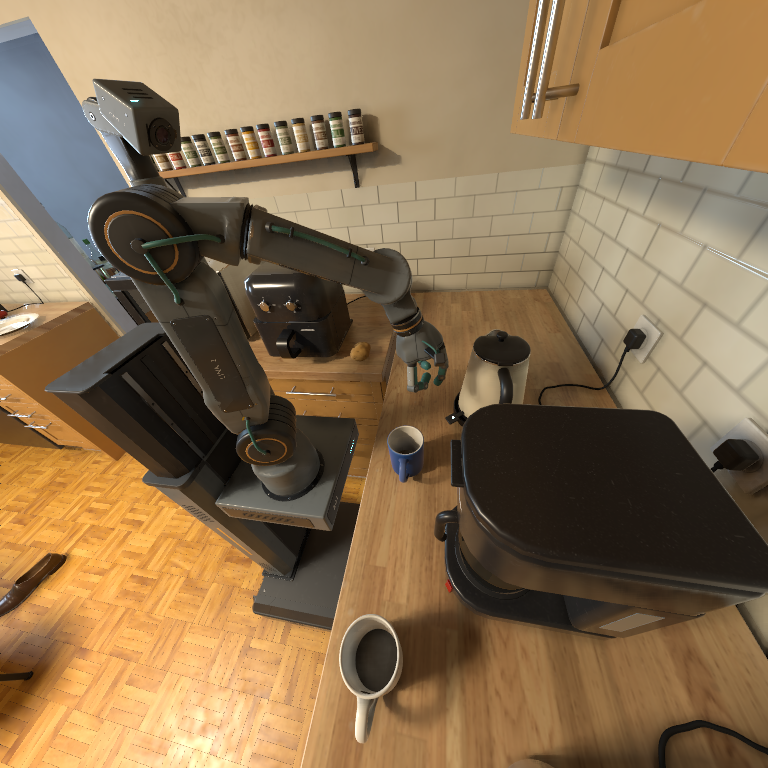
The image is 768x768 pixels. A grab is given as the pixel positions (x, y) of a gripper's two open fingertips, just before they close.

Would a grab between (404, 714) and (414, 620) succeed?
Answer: No

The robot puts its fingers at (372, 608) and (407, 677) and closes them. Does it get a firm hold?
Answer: Yes

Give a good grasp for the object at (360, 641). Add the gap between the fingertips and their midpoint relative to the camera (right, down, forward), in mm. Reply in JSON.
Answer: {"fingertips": [[355, 702], [369, 611]], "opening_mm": 90, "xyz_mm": [-29, 371, 384]}

